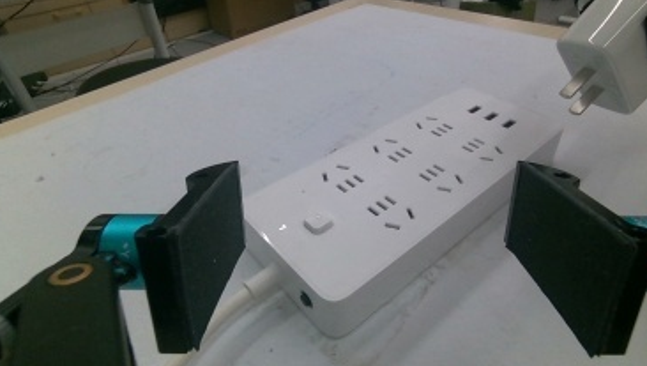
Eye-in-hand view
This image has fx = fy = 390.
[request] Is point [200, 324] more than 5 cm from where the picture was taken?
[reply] Yes
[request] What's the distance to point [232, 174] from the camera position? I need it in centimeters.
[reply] Close to 9.9 cm.
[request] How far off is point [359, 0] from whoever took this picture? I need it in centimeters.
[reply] Depth: 64.2 cm.
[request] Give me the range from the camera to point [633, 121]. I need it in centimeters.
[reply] Its depth is about 30.8 cm.
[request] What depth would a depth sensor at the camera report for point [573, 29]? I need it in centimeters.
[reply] Estimated at 16.2 cm.
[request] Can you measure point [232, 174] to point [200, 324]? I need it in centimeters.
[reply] Around 3.7 cm.
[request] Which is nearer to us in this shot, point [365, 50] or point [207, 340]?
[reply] I'd say point [207, 340].
